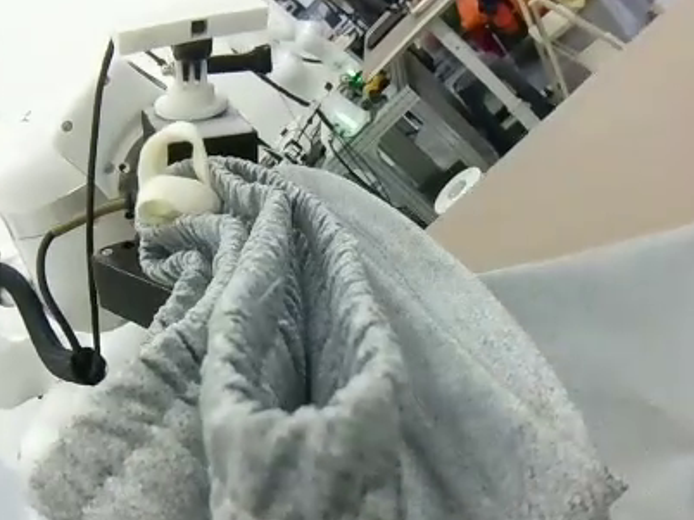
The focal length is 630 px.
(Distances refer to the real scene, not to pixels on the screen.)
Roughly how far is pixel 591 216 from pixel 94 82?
0.385 metres

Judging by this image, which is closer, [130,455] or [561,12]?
[130,455]

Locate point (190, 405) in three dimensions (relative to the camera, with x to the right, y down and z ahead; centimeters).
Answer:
(-2.4, 2.1, 9.1)

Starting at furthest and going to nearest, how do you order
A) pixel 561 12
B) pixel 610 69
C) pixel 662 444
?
pixel 561 12 > pixel 610 69 > pixel 662 444

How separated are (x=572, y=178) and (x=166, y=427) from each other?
53.6 cm

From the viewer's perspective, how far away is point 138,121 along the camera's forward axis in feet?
1.078

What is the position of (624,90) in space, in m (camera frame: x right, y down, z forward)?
(0.278, -0.177, 0.581)

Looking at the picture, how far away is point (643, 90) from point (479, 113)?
2189 mm

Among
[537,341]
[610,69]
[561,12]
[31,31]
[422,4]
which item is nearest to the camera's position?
[537,341]

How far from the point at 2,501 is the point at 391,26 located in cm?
205.5

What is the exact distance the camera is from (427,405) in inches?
3.62

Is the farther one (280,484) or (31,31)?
(31,31)

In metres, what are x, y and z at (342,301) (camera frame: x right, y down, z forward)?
(-0.001, 0.007, 0.100)

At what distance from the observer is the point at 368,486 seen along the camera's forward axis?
77 mm

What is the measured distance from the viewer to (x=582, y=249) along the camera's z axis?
47.5 cm

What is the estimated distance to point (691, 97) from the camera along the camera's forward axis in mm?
478

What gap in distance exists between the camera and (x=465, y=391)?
0.091m

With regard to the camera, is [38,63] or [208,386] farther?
[38,63]

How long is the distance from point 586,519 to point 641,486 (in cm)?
25.3

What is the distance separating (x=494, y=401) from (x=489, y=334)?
0.078 ft

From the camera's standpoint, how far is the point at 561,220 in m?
0.527

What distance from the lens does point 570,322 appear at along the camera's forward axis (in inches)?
16.80

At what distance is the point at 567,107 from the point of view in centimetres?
66.4
